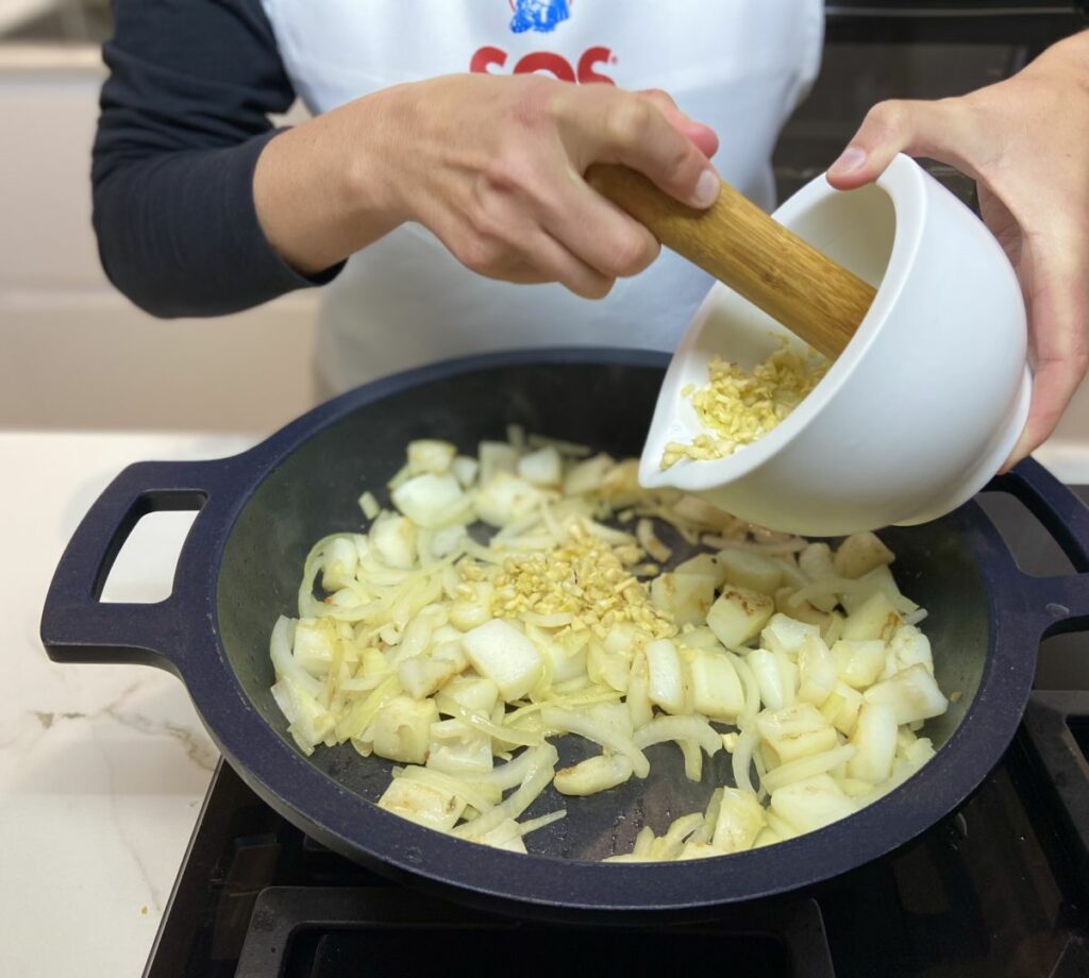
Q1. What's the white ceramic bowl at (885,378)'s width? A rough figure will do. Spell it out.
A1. five inches

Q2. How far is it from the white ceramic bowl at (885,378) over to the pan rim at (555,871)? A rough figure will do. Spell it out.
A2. eight inches

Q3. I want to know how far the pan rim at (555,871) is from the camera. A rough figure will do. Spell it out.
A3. twenty inches

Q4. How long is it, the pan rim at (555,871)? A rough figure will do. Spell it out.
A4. ten inches

